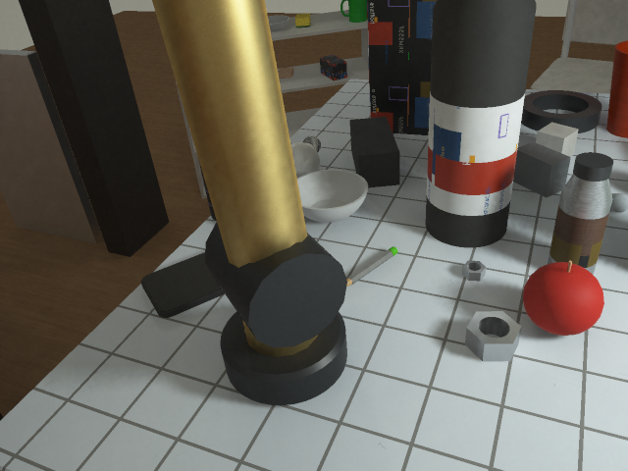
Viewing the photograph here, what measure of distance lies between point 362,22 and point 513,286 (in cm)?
203.9

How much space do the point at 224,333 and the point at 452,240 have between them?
26.7cm

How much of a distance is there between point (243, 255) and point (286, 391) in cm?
11.6

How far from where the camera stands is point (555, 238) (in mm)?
527

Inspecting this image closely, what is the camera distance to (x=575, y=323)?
446 millimetres

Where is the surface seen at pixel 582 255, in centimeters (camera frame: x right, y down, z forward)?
(24.8, 1.9, 51.5)

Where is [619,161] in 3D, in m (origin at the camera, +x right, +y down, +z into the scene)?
(0.391, -0.095, 0.714)

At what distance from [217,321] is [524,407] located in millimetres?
276

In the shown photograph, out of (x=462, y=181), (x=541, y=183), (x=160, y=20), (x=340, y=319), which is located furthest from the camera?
(x=541, y=183)

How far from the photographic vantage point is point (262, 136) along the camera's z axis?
333 mm

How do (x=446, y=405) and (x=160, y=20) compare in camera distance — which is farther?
(x=446, y=405)

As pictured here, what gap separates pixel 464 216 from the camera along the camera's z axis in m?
0.57

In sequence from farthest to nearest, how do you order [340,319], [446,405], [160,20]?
[340,319], [446,405], [160,20]

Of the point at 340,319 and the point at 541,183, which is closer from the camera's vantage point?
the point at 340,319

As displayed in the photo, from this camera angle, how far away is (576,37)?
7.675 ft

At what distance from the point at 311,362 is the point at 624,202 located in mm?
406

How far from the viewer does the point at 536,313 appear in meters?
0.46

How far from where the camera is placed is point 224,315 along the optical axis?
0.53 m

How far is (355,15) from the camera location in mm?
2326

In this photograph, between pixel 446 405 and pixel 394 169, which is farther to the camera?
pixel 394 169

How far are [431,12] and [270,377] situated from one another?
53.5 cm

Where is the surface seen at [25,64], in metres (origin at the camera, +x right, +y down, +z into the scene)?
(-0.996, -0.590, 1.924)

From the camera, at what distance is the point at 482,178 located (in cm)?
54.2
